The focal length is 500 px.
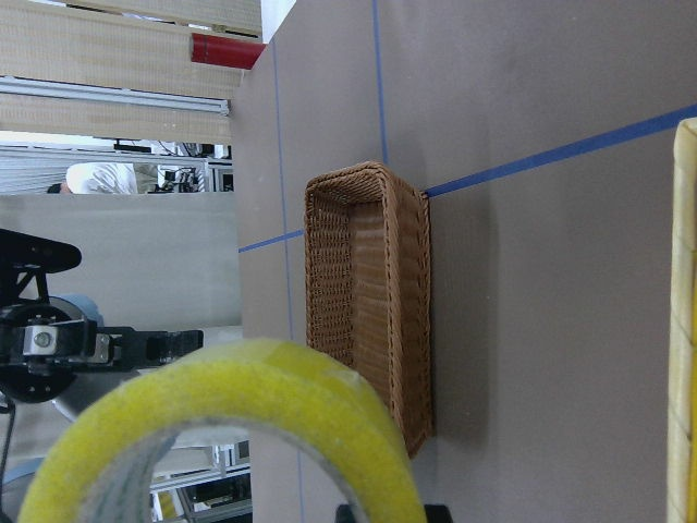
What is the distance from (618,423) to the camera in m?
0.39

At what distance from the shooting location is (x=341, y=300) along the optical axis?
724mm

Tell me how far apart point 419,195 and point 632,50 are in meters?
0.25

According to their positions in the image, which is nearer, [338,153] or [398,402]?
[398,402]

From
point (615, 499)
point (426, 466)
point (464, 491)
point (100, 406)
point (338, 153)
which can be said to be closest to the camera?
point (100, 406)

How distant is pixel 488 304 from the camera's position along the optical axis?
0.50 m

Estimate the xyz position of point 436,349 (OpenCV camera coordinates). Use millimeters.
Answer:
(102, 105, 587)

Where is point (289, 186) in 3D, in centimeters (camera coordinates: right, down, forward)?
(-11.9, -14.6, 100.3)

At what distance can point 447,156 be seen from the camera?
550 millimetres

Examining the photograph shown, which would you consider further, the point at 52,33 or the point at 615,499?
the point at 52,33

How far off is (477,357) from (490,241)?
0.12 m

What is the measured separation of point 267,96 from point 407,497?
1085 millimetres

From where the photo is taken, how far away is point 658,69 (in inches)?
13.36

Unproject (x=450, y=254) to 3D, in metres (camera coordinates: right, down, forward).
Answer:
(0.112, -0.006, 0.552)

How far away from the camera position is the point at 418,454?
0.64 meters

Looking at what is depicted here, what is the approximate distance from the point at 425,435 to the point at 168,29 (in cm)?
130.3

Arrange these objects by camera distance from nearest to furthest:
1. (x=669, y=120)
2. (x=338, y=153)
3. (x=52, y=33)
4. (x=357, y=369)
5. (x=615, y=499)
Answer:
1. (x=669, y=120)
2. (x=615, y=499)
3. (x=357, y=369)
4. (x=338, y=153)
5. (x=52, y=33)

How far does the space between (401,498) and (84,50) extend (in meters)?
1.53

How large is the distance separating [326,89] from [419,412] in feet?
1.72

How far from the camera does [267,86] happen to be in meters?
1.10

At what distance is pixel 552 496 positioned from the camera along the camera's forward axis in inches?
17.46

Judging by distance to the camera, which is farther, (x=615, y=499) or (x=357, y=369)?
(x=357, y=369)

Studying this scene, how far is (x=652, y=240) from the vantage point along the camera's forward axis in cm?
35.0
